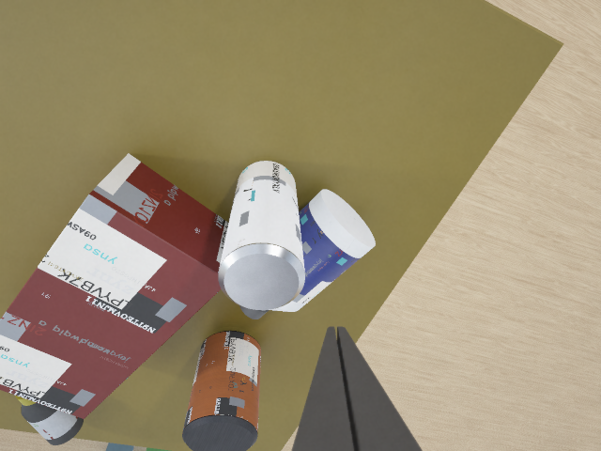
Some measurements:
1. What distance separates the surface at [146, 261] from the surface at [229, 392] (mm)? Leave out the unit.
170
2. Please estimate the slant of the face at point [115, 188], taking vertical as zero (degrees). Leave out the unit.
0
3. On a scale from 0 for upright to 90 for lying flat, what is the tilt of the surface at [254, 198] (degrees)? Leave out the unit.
0
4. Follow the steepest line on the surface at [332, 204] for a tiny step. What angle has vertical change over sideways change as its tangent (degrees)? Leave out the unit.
90
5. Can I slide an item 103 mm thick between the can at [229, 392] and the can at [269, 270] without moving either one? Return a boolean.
True
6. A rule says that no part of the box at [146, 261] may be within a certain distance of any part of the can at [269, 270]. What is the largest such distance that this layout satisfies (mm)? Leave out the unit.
28
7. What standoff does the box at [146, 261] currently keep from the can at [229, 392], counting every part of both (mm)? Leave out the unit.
66
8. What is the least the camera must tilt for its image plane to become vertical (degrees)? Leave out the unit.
58
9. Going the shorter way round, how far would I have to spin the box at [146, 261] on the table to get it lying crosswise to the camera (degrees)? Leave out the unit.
47
